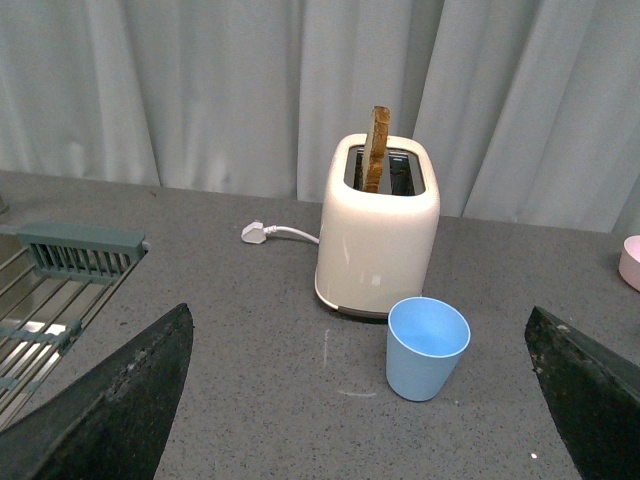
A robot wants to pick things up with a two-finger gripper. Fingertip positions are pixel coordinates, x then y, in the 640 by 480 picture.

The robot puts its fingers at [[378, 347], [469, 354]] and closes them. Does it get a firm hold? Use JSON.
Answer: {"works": true}

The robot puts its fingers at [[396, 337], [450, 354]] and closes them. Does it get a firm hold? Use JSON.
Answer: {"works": false, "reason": "too_narrow"}

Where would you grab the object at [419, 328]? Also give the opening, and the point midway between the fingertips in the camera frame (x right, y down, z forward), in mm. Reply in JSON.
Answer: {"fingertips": [[378, 330], [469, 361]], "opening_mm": 90, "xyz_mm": [102, 99, 394]}

